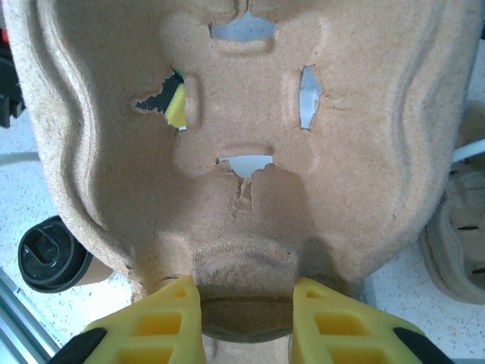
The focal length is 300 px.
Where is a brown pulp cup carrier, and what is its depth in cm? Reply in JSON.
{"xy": [250, 114], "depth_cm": 10.0}
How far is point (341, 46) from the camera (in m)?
0.08
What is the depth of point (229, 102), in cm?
9.7
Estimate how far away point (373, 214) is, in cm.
8.2
